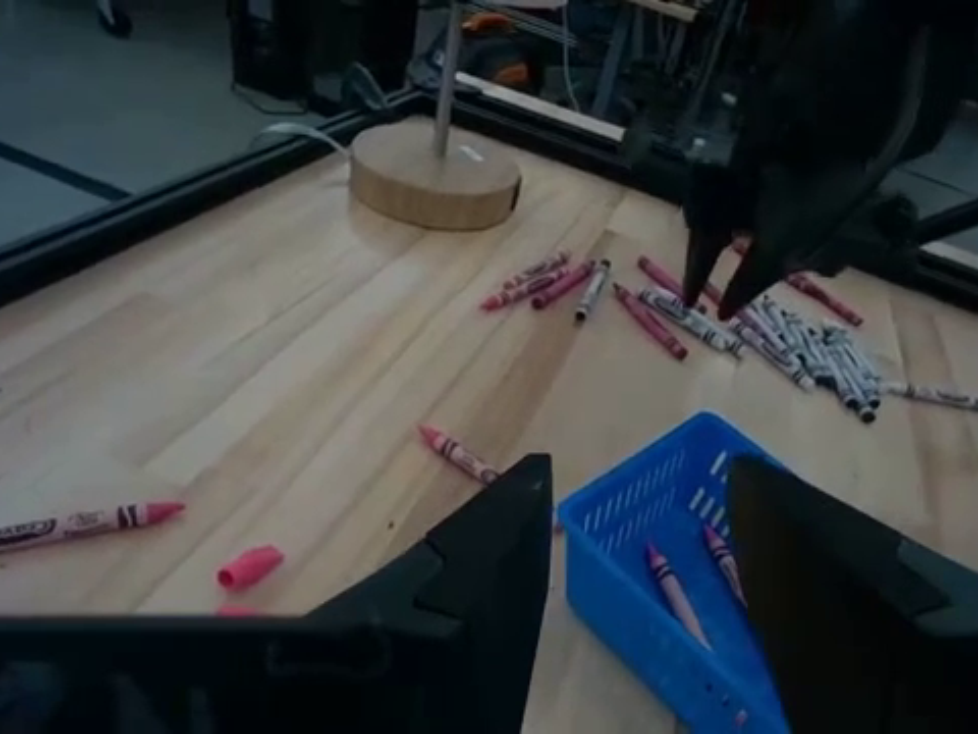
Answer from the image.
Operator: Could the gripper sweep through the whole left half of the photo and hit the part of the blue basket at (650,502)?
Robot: No.
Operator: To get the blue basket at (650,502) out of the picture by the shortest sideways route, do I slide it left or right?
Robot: Right.
